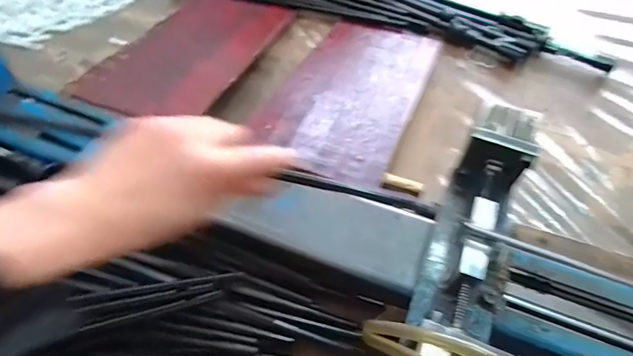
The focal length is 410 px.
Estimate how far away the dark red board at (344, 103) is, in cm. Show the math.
Edge pixels: (386, 30), (319, 173)
Actual size: about 20.9 cm
Size in pixels = sqrt((386 - 319)^2 + (173 - 30)^2) = 158 px
Distance from the camera = focal length * actual size / size in pixels = 410 * 20.9 / 158 = 54.2 cm
